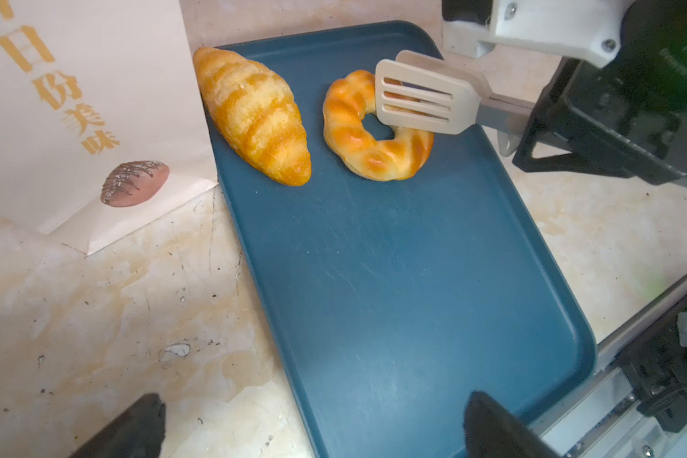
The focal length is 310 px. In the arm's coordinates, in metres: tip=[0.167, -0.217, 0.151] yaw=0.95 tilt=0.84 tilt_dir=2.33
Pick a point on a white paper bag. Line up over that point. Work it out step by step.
White paper bag: at (32, 82)
Spot straight below the gripper: (270, 381)
Offset right in the image ≈ -0.104 m
Offset up in the image ≈ 0.106 m
Image right, in the arm's axes = (cos(yaw), sin(yaw)) = (cos(0.95), sin(0.95)) = (0.582, 0.813)
Image up, in the arm's axes = (-sin(yaw), cos(yaw)) = (-0.813, 0.582)
Move = offset right × image right + offset up × image up = -0.104 × (0.582, 0.813) + 0.106 × (-0.813, 0.582) = (-0.147, -0.023) m
Target = tip + move = (0.167, -0.217) + (-0.147, -0.023) = (0.020, -0.240) m
Length of the move = √((-0.147)² + (-0.023)²) = 0.149 m
Lined up before moving (within 0.02 m)? 0.149 ≥ 0.02, so no
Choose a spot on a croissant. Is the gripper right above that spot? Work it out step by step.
Croissant: at (247, 95)
Spot straight below the gripper: (270, 381)
Offset right in the image ≈ -0.029 m
Offset up in the image ≈ 0.186 m
Image right, in the arm's axes = (cos(yaw), sin(yaw)) = (cos(0.95), sin(0.95)) = (0.582, 0.813)
Image up, in the arm's axes = (-sin(yaw), cos(yaw)) = (-0.813, 0.582)
Move = offset right × image right + offset up × image up = -0.029 × (0.582, 0.813) + 0.186 × (-0.813, 0.582) = (-0.168, 0.085) m
Target = tip + move = (0.167, -0.217) + (-0.168, 0.085) = (-0.001, -0.132) m
Length of the move = √((-0.168)² + 0.085²) = 0.188 m
Lined up (within 0.02 m)? 0.188 ≥ 0.02, so no
